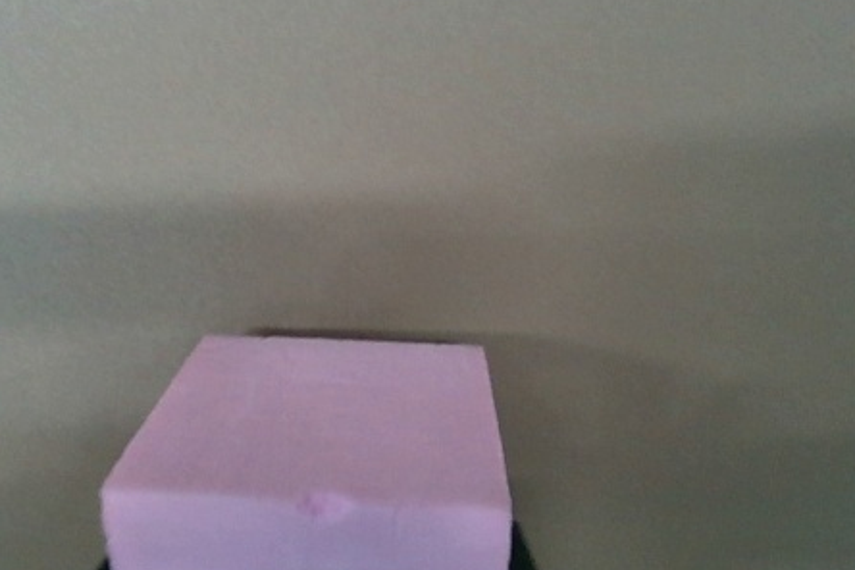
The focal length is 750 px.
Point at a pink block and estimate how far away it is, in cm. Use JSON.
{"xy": [305, 505], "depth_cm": 10.9}
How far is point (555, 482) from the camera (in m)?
0.189
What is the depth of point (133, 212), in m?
0.174
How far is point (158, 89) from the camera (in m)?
0.163
